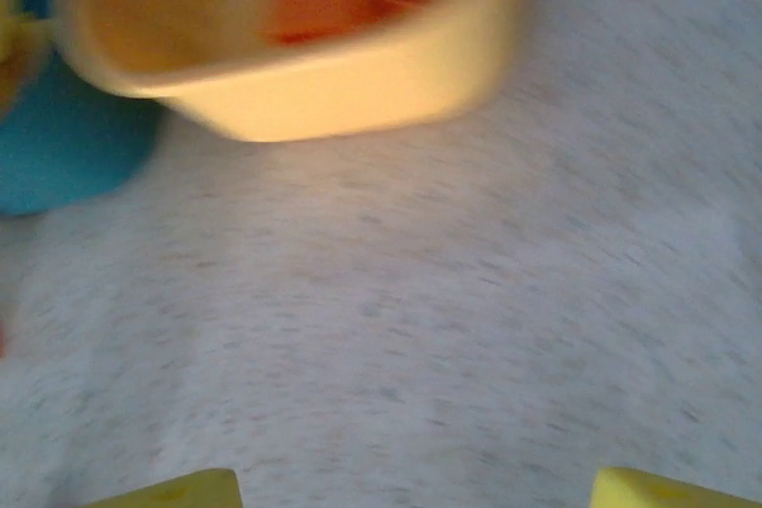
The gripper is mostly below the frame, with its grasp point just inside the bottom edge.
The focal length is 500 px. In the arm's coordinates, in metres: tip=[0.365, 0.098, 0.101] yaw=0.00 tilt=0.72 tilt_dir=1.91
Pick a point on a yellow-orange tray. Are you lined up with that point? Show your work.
Yellow-orange tray: at (317, 95)
Spot straight below the gripper: (481, 458)
Offset right in the image ≈ -0.040 m
Offset up in the image ≈ 0.114 m
Image right, in the arm's axes = (cos(yaw), sin(yaw)) = (cos(0.00), sin(0.00)) = (1.000, 0.000)
Image up, in the arm's axes = (-sin(yaw), cos(yaw)) = (0.000, 1.000)
Move = offset right × image right + offset up × image up = -0.040 × (1.000, 0.000) + 0.114 × (0.000, 1.000) = (-0.040, 0.114) m
New position = tip + move = (0.365, 0.098) + (-0.040, 0.114) = (0.325, 0.212) m
Distance to move = √((-0.040)² + 0.114²) = 0.121 m
Lined up (within 0.02 m)? 0.121 ≥ 0.02, so no
